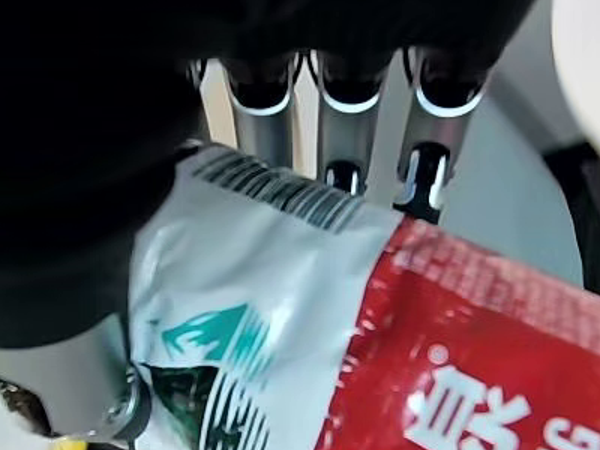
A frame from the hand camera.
Estimate how far the spot at (383, 35) lies from the spot at (426, 294) in the physical scene. In meters, please. Roughly is fine.
About 0.04 meters

Where along the depth axis is the spot at (470, 26), counting from the camera? In meters, please. Roughly is fine.
About 0.07 meters

Depth of the spot at (383, 35) from the viewer? In meters, please. Roughly is fine.
About 0.07 meters

am i right that the spot at (48, 308) is further from camera than the spot at (426, 294)
Return a boolean.
False

Estimate the distance between the camera and the spot at (179, 182). In meters, please. Roughly is fine.
About 0.09 meters

Give the depth of the spot at (378, 365) relative to the camera. In meters, please. Roughly is fine.
About 0.08 meters

